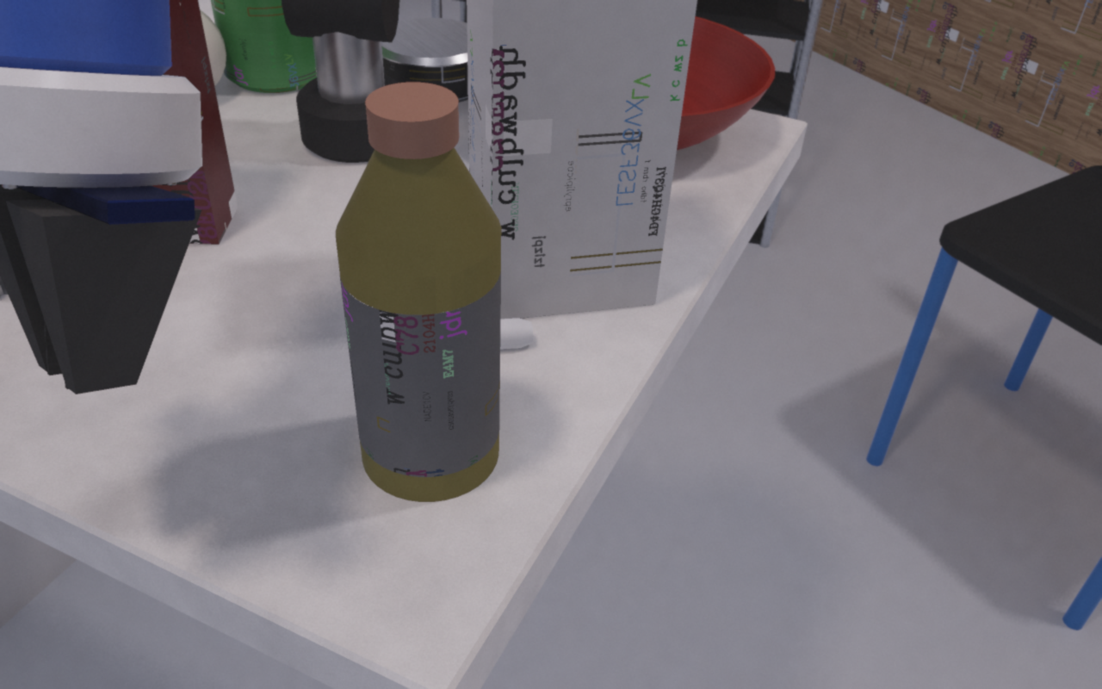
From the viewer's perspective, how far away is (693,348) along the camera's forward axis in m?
1.843

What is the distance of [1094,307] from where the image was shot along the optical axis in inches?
47.42

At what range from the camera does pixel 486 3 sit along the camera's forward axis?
39.4 cm

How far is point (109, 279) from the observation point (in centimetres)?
26.4

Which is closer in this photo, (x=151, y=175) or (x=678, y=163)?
(x=151, y=175)

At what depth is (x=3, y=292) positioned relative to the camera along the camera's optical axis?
48.1 cm

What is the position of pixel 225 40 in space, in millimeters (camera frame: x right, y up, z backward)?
(-226, 212, -658)

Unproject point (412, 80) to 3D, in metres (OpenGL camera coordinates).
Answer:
(-0.097, 0.184, -0.660)

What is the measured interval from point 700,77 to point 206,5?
0.433 metres

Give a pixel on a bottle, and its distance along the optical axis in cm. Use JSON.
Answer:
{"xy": [422, 301], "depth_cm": 32.2}

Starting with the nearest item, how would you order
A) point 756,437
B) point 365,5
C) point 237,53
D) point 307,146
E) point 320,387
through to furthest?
point 320,387, point 365,5, point 307,146, point 237,53, point 756,437

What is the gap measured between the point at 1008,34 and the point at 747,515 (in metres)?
1.721

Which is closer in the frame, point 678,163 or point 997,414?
point 678,163

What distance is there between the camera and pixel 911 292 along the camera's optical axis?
2023 mm

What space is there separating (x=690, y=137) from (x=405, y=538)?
12.96 inches

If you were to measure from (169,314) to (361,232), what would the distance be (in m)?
0.203

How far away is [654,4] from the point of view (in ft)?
1.295

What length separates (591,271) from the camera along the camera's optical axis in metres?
0.475
